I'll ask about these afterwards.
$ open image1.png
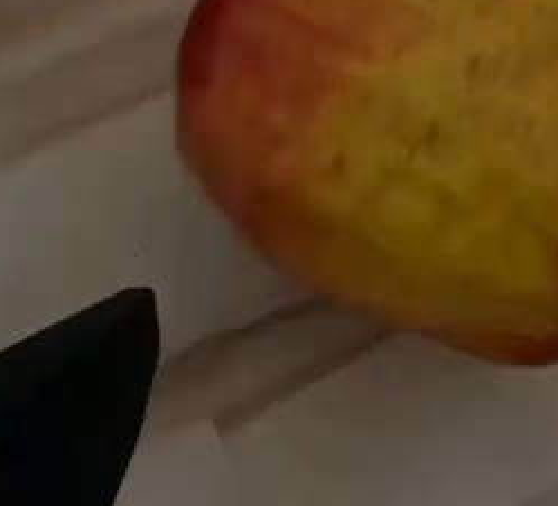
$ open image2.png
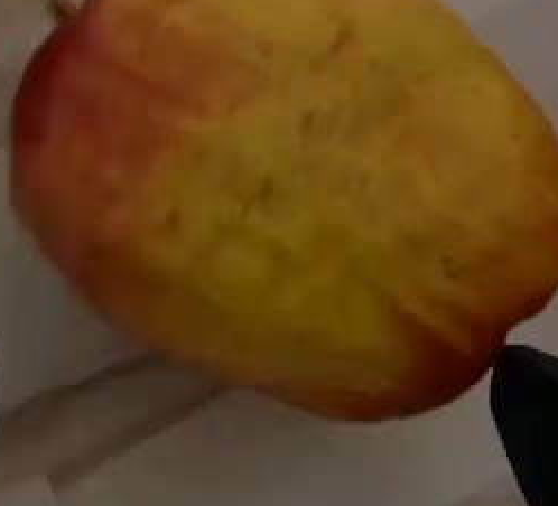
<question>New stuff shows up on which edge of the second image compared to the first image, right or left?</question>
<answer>Right.</answer>
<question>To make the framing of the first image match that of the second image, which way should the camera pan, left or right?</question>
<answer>Right.</answer>
